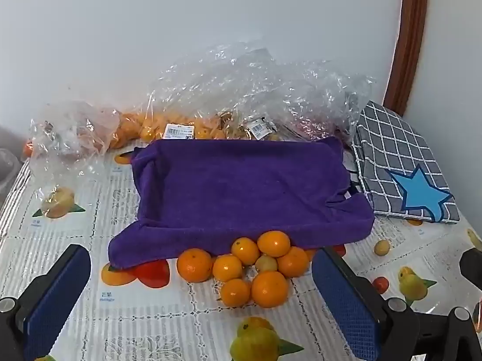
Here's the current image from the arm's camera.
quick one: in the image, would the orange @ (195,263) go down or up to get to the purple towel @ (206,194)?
Up
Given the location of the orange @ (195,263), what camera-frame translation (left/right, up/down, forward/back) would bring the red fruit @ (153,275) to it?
5.0 cm to the right / 2.1 cm up / 1.2 cm back
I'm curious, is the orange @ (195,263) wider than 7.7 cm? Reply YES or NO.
NO
